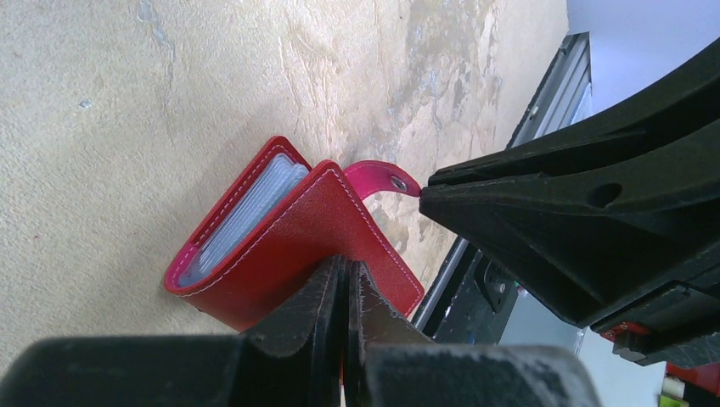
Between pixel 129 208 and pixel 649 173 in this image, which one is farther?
pixel 129 208

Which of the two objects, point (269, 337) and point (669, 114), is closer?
point (269, 337)

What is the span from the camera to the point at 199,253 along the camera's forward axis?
141mm

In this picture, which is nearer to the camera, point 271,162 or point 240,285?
point 240,285

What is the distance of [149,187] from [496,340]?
36.5cm

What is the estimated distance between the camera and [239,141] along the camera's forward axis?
0.15m

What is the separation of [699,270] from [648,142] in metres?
0.04

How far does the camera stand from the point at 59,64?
10.6 centimetres

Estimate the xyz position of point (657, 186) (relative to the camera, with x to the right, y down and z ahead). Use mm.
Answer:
(72, -5, 89)

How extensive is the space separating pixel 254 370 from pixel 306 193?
100mm

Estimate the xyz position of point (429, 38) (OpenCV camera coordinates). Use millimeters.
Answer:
(42, -110, 240)

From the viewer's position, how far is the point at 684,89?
0.337ft

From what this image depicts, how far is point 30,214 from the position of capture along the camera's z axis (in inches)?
4.16

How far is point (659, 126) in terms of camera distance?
0.11 meters

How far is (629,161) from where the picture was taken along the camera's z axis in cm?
10.1

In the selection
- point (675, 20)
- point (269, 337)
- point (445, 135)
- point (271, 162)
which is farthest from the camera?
point (675, 20)

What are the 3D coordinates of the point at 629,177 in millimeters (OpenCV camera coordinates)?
(71, -7, 98)

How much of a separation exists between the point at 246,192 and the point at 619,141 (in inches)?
5.37

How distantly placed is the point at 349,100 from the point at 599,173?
126mm

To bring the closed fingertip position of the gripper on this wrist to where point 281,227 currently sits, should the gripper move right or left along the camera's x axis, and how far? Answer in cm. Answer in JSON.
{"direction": "left", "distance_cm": 2.3}

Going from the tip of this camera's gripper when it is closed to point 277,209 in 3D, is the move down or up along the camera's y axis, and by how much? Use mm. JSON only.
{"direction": "up", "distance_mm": 23}

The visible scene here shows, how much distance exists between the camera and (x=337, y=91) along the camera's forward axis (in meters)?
0.19

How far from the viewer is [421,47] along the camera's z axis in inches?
9.26

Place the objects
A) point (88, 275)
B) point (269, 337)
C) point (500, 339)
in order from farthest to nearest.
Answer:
point (500, 339) → point (88, 275) → point (269, 337)

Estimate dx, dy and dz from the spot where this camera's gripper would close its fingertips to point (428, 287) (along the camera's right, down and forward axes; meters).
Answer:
(0.057, 0.040, 0.136)

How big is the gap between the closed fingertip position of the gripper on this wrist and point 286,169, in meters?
0.05

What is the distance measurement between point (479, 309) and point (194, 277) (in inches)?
11.11
